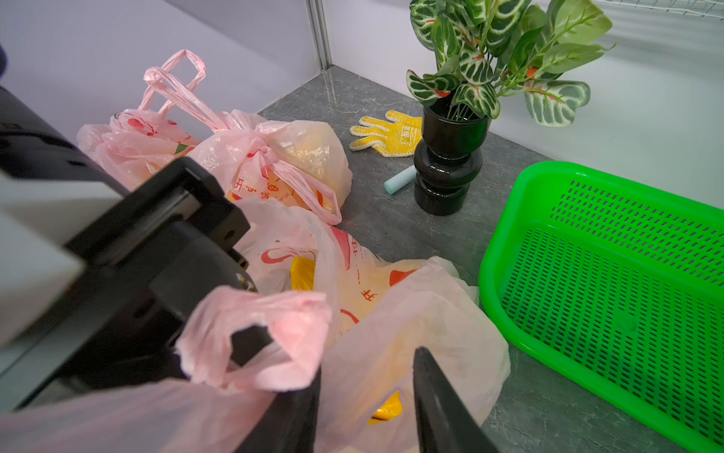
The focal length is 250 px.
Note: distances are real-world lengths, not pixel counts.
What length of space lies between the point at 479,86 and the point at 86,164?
0.285 m

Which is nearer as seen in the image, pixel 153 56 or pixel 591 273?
pixel 591 273

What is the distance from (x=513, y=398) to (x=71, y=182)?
41.1 centimetres

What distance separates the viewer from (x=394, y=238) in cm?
43.0

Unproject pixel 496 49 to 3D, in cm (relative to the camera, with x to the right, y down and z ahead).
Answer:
(12.2, -14.7, 23.4)

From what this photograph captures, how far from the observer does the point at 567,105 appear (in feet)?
0.760

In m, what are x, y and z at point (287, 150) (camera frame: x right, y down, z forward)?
(-0.120, -0.102, 0.395)

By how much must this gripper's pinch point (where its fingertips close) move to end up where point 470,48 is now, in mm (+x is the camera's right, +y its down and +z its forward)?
(101, -203, 146)

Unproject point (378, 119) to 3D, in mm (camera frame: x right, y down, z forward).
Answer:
(35, -226, 609)

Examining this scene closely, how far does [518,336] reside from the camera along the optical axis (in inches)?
9.99

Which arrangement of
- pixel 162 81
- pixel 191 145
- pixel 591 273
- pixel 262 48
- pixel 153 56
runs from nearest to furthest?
pixel 162 81 < pixel 591 273 < pixel 191 145 < pixel 153 56 < pixel 262 48

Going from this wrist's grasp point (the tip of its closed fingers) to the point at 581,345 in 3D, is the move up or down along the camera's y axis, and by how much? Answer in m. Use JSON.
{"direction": "down", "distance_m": 0.100}

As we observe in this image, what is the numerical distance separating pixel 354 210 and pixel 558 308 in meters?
0.334

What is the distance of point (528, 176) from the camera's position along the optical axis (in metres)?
0.359

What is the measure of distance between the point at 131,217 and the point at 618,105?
61.3cm

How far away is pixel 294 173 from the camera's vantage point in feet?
1.174

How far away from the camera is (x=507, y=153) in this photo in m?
0.519

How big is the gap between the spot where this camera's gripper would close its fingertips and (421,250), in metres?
0.332

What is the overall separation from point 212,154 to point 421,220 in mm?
333

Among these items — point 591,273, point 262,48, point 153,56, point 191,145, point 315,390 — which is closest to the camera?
point 315,390

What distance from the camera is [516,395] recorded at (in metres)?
0.305

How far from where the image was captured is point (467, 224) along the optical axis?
43.5cm

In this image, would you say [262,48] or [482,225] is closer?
[482,225]

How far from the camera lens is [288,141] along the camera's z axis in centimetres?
39.4

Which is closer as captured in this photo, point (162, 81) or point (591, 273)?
point (162, 81)

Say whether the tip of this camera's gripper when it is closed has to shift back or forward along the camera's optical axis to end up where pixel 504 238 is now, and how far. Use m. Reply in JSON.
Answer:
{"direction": "forward", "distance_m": 0.215}

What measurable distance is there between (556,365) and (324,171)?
1.156 feet
